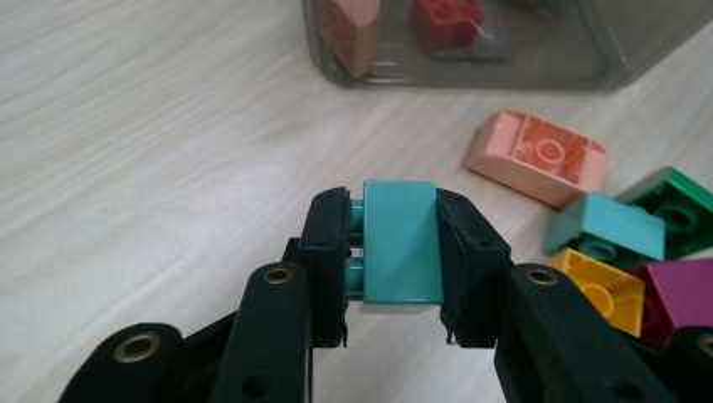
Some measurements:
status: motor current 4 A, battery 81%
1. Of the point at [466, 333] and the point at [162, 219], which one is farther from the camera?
The point at [162, 219].
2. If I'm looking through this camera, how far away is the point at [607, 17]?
10 in.
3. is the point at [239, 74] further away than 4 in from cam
Yes.
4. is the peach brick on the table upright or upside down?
it's lying upside down, with its hollow underside showing.
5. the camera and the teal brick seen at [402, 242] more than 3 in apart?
Yes.
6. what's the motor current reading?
4 A
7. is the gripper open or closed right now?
it's closed around a teal brick.
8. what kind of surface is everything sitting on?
it's a pale, light wood-grain surface.
